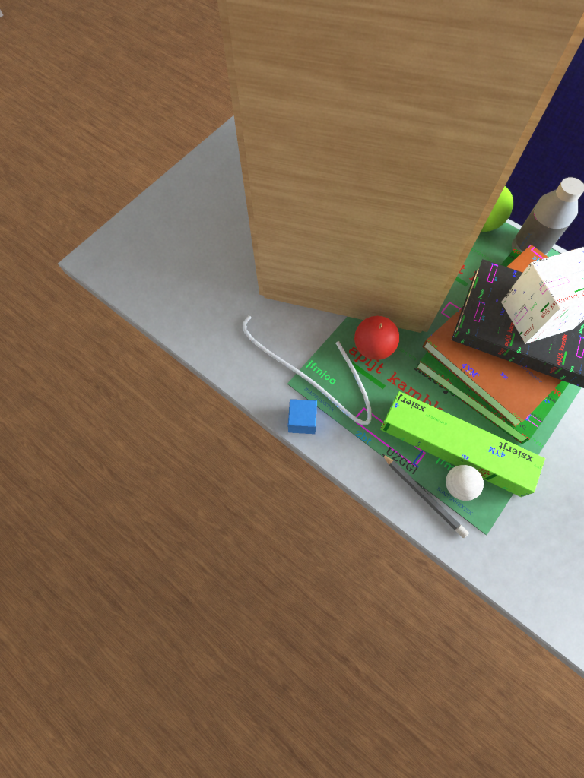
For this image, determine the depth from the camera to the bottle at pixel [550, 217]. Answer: Roughly 24.6 inches
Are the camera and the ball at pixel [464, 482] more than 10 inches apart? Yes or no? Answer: Yes
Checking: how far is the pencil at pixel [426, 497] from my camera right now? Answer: Roughly 22.2 inches
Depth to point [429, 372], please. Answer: Roughly 24.7 inches
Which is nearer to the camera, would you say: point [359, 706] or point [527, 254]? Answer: Point [527, 254]
